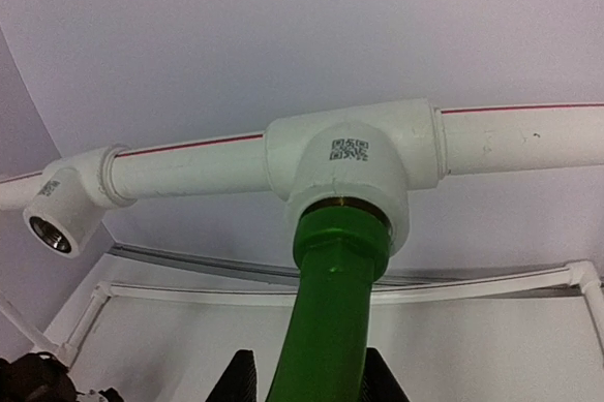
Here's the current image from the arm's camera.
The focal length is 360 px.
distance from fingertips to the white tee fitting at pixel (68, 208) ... 13.6 centimetres
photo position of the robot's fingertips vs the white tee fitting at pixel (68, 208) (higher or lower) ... lower
